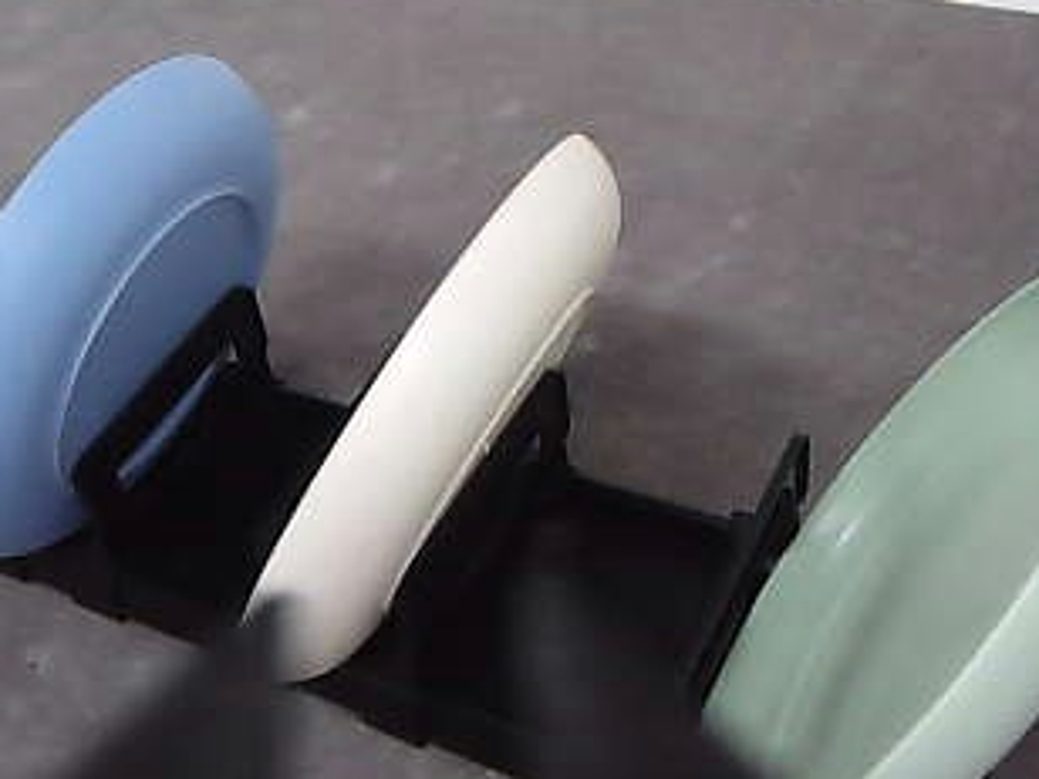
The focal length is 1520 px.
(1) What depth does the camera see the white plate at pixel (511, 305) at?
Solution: 408 millimeters
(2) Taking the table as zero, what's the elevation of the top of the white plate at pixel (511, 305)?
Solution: 175 millimeters
